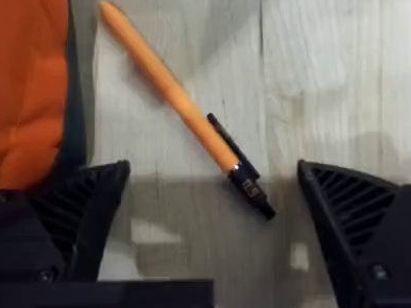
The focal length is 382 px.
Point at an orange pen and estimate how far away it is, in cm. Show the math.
Location: (178, 102)
Endpoints: (100, 5), (275, 211)
Apparent size = √((275 − 100)² + (211 − 5)²) = 270 px
Actual size ≈ 14.6 cm
Distance from the camera = focal length × actual size ÷ apparent size = 382 × 14.6 ÷ 270 = 20.7 cm
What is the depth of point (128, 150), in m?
0.21
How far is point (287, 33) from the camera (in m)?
0.21
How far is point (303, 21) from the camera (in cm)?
21.1
